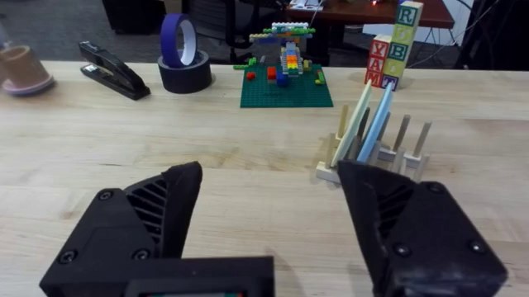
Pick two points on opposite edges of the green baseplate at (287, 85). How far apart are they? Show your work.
True span: about 15.8 cm
Edge pixels: (242, 86), (325, 85)
Span in pixels = sqrt((325 - 242)^2 + (86 - 85)^2) = 83 px
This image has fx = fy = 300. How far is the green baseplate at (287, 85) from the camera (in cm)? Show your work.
Distance from the camera = focal length * true span / span in pixels = 300 * 15.8 / 83 = 57.1 cm
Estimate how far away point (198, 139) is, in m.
0.454
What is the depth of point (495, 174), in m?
0.396
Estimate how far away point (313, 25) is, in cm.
143.0
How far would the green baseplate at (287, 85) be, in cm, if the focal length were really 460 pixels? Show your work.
Distance from the camera = focal length * true span / span in pixels = 460 * 15.8 / 83 = 87.6 cm
